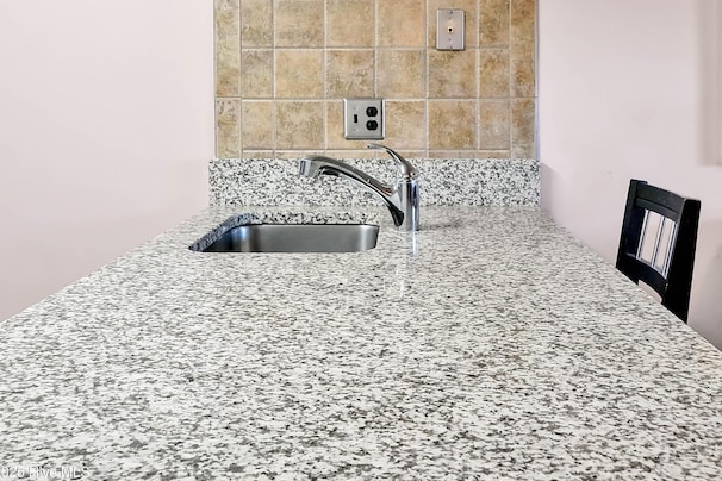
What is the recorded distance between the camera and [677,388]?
60 centimetres

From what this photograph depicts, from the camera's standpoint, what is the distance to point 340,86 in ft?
6.52

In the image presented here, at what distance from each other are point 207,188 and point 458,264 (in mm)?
994

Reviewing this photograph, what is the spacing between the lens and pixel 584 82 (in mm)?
1939

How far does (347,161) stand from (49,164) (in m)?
0.73

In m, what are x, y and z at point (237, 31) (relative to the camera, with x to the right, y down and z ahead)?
(-0.30, -0.51, 1.98)

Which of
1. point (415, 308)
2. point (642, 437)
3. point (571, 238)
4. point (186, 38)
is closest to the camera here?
point (642, 437)

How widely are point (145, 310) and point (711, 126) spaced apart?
1.48 meters

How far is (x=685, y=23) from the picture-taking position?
1.87 metres

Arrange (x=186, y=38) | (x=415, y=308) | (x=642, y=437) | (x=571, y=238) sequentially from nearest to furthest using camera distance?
(x=642, y=437), (x=415, y=308), (x=571, y=238), (x=186, y=38)

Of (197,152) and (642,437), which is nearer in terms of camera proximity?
(642,437)

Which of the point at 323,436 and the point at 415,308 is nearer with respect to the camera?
the point at 323,436

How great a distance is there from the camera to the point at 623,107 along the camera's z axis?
193 centimetres

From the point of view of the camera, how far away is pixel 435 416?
1.81ft

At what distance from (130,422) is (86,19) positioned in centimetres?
165

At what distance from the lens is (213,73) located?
1.99 meters

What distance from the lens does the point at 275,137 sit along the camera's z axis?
200 centimetres

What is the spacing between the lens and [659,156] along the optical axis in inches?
75.4

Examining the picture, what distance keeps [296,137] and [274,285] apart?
3.33 ft

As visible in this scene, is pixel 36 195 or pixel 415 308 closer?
pixel 415 308

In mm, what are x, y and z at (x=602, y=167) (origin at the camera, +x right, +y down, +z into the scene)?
(579, -176, 1954)

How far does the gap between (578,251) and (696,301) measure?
808 millimetres

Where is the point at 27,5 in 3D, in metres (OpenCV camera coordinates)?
(-0.80, -0.57, 1.96)
